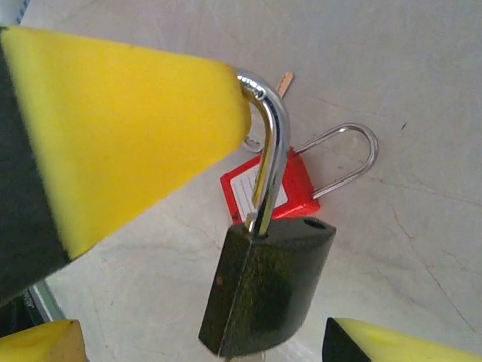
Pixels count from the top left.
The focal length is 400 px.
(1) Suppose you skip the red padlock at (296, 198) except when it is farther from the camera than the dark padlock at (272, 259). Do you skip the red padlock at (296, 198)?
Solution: No
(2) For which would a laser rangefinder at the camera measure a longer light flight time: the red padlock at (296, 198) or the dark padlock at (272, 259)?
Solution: The red padlock
